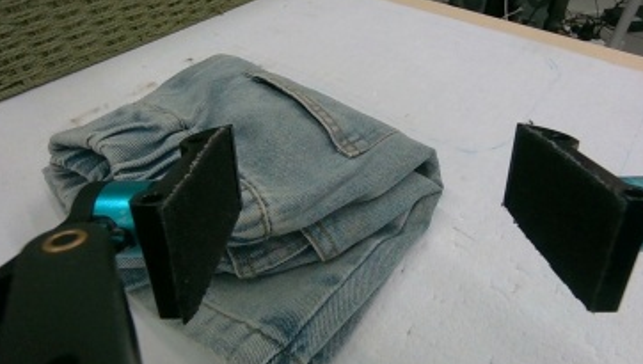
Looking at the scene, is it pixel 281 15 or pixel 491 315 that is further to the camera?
pixel 281 15

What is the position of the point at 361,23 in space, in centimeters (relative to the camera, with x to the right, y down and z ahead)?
(4.6, -17.8, 42.7)

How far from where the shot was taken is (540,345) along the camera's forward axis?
17.4 cm

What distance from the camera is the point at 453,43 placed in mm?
383

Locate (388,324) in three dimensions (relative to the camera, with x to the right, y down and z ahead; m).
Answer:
(0.032, 0.069, 0.187)

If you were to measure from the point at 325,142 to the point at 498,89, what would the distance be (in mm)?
191

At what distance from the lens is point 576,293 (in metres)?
0.083

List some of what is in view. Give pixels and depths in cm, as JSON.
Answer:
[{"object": "jeans", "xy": [295, 178], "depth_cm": 19.7}]

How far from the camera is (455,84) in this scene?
33.1cm

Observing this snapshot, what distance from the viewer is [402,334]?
0.183 metres

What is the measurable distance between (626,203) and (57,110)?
0.390m

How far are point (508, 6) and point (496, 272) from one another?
160.5 centimetres

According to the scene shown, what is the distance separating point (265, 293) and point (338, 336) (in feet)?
0.131

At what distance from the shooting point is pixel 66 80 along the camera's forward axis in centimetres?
36.9

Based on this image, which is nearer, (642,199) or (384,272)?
(642,199)

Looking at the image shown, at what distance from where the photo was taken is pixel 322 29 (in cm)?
42.1

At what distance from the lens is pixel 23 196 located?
0.267 m

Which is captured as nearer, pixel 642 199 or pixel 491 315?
pixel 642 199
